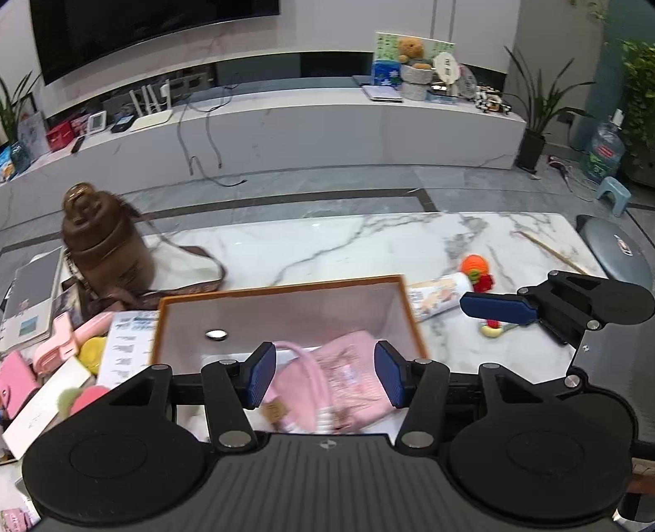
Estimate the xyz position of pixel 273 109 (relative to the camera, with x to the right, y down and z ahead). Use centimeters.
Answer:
(-21.2, -62.4, 111.7)

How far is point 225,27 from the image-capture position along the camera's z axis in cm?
100.3

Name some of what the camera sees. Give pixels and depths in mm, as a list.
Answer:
- printed tube (440, 296): 364 mm
- box (280, 294): 260 mm
- pink pouch (346, 384): 278 mm
- pink clip (67, 342): 288 mm
- orange toy (476, 269): 375 mm
- brown bottle (105, 246): 309 mm

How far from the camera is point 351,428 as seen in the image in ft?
0.829

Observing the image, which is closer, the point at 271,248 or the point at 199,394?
the point at 199,394

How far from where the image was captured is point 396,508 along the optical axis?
0.039 meters

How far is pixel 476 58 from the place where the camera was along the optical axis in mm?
1196

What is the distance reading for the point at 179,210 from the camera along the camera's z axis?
1.168 metres

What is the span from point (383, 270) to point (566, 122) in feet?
6.892

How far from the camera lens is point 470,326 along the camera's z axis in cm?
36.0

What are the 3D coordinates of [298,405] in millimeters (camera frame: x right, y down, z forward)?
(-26, 123, 255)

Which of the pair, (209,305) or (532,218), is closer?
(209,305)

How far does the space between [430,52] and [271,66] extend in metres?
0.742

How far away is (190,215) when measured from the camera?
3.758 feet

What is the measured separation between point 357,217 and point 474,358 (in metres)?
0.280

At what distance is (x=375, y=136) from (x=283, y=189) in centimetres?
46.2

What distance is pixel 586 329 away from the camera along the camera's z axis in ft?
0.349

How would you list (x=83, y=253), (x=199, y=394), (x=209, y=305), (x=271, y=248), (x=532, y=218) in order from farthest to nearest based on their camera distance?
1. (x=532, y=218)
2. (x=271, y=248)
3. (x=83, y=253)
4. (x=209, y=305)
5. (x=199, y=394)
